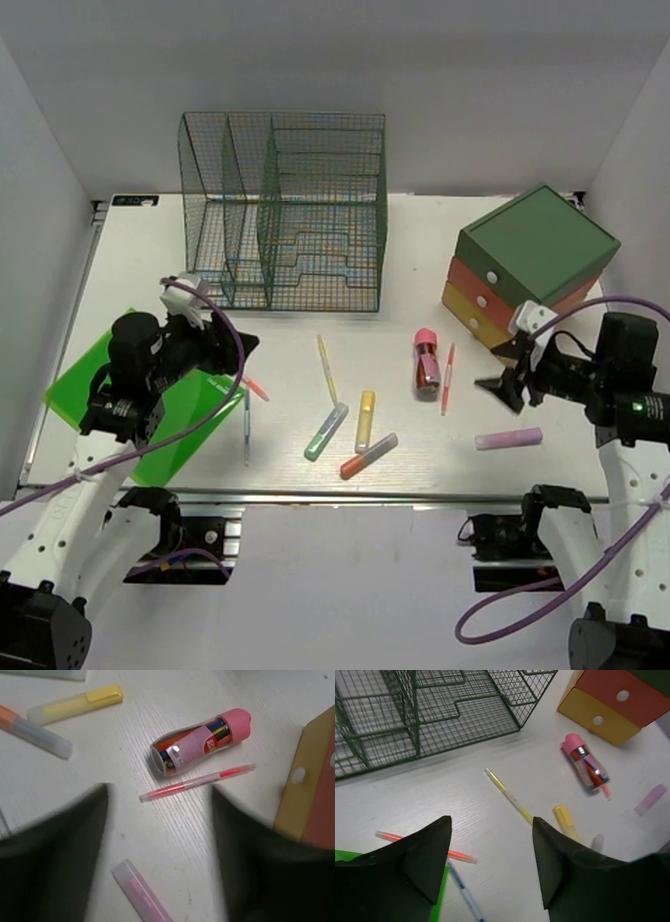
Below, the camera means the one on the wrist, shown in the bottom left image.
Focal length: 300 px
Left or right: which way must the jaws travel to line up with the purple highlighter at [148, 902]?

Left.

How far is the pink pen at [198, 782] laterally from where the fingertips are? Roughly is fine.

Right by 4 centimeters.

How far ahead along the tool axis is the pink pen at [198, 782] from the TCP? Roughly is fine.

Approximately 13 centimeters.

